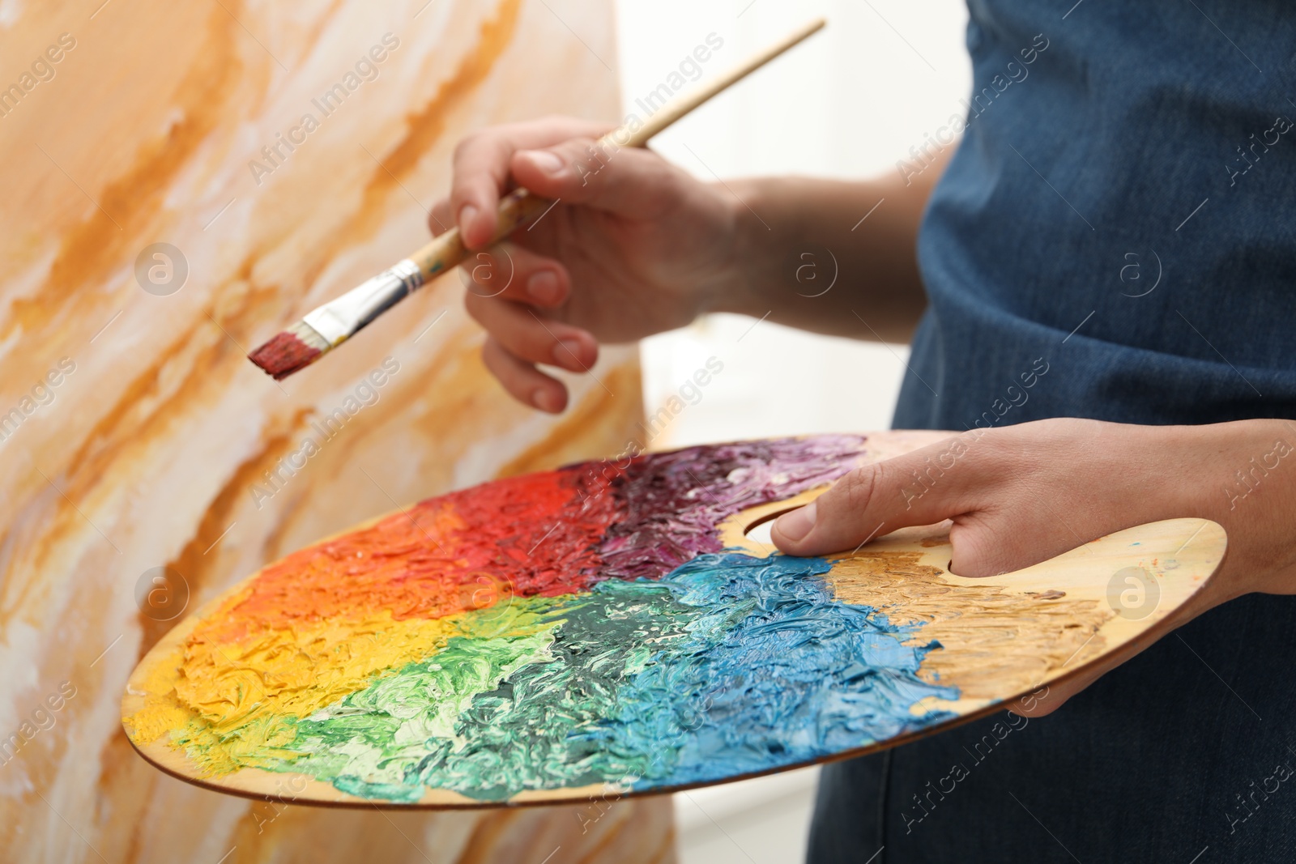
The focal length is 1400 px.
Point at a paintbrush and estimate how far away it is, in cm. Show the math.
Location: (450, 244)
Opposite edges: (263, 368), (823, 22)
Size in the image = √((823 − 263)² + (368 − 22)²) = 658 px
Physical size ≈ 24.3 cm
Distance = focal length × physical size ÷ size in the image = 1400 × 24.3 ÷ 658 = 51.7 cm
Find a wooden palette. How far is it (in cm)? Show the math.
Location: (628, 627)
Opposite edges: (122, 705), (1211, 572)
Size in the image = √((1211 − 122)² + (705 − 572)²) = 1097 px
Physical size ≈ 32.5 cm
Distance = focal length × physical size ÷ size in the image = 1400 × 32.5 ÷ 1097 = 41.5 cm
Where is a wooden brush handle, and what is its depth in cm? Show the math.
Location: (616, 138)
Opposite edges: (421, 267), (822, 19)
Size in the image = √((822 − 421)² + (267 − 19)²) = 471 px
Physical size ≈ 19.6 cm
Distance = focal length × physical size ÷ size in the image = 1400 × 19.6 ÷ 471 = 58.3 cm
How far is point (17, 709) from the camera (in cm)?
51.2
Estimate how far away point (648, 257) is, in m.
0.63
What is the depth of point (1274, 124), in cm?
47.3
